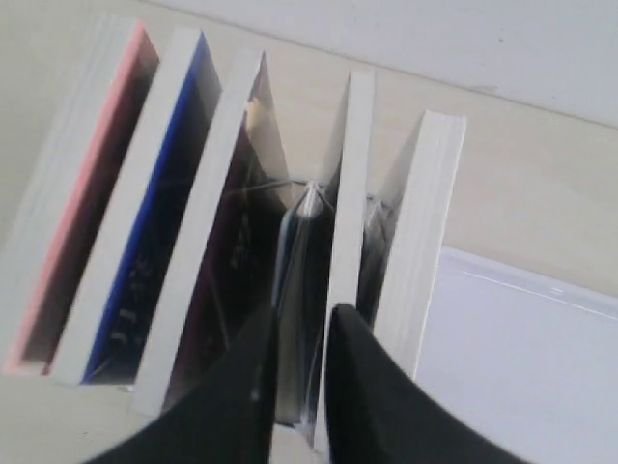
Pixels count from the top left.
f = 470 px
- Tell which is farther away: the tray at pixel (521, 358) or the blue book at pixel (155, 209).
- The tray
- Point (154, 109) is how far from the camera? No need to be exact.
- 189mm
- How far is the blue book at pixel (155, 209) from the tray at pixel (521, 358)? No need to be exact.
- 302mm
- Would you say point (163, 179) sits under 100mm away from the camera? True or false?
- False
